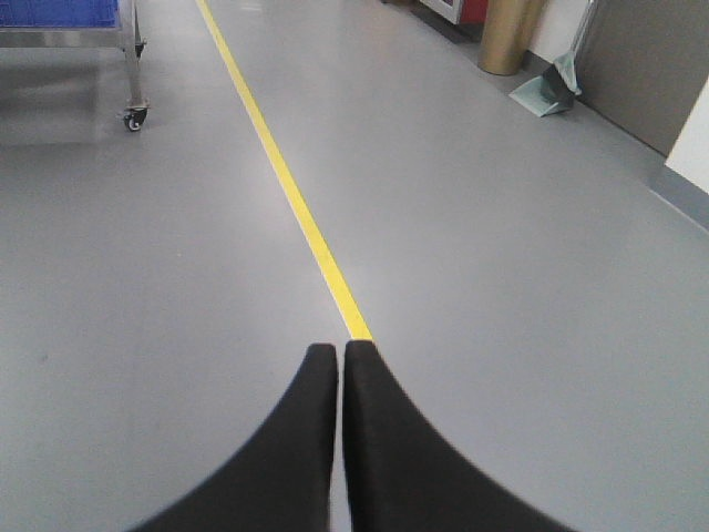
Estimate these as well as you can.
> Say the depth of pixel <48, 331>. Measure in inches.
The depth is 53.2 inches.
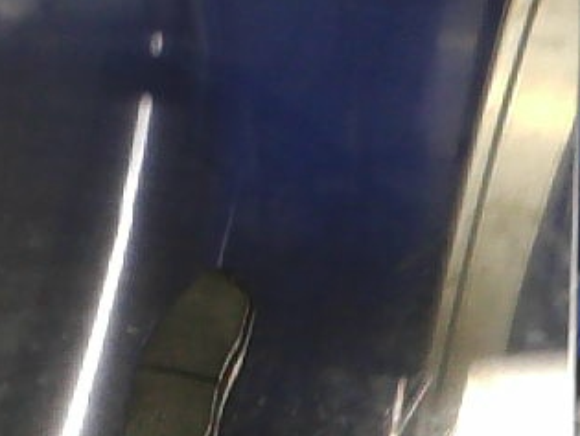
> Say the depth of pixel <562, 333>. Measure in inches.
The depth is 15.0 inches.
